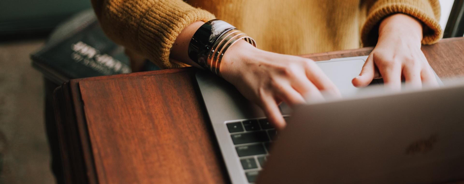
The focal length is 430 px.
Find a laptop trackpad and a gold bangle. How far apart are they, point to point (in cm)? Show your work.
Laptop trackpad: at (343, 74), depth ≈ 54.2 cm
Gold bangle: at (223, 48), depth ≈ 52.5 cm
Offset in the image plane ≈ 15.3 cm
Depth offset = 54.2 - 52.5 = 1.7 cm
Total distance = √(offset in the image plane² + depth offset²) = √(15.3² + 1.7²) = 15.4 cm
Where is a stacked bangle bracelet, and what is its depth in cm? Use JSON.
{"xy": [214, 43], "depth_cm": 52.5}
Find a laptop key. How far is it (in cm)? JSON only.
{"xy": [249, 137], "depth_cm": 45.4}
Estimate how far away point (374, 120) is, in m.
0.361
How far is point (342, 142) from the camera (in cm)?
37.4
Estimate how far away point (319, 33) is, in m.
0.748
